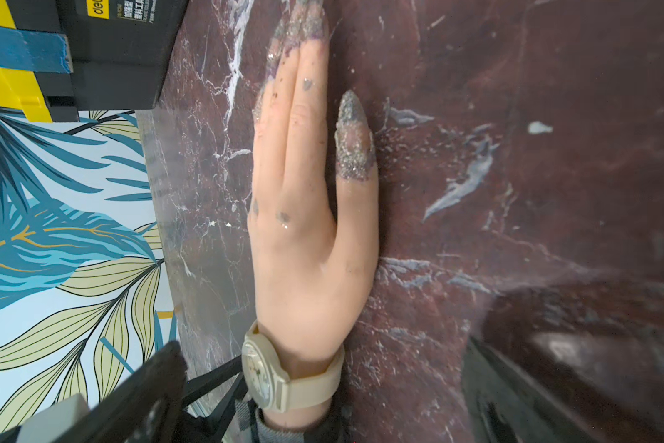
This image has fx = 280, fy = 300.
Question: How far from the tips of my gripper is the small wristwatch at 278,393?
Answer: 58 millimetres

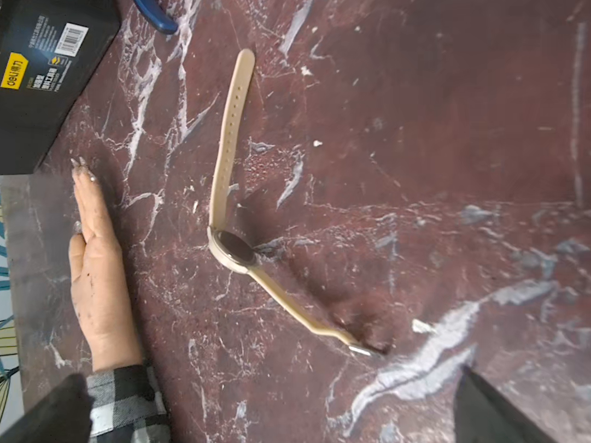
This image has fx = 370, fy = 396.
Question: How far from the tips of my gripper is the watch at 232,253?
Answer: 127 millimetres

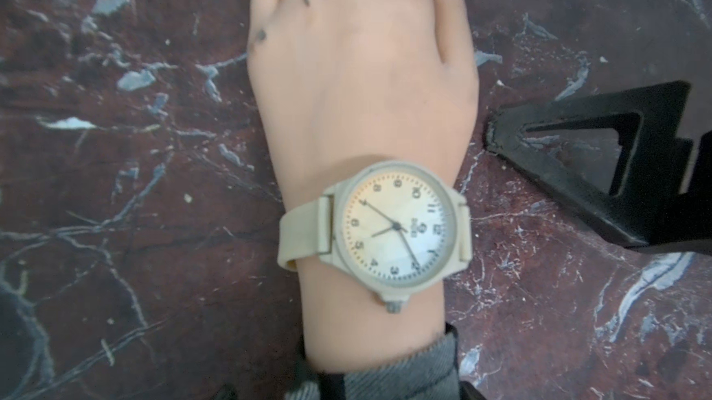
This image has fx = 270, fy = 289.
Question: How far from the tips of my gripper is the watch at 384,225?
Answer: 59 millimetres

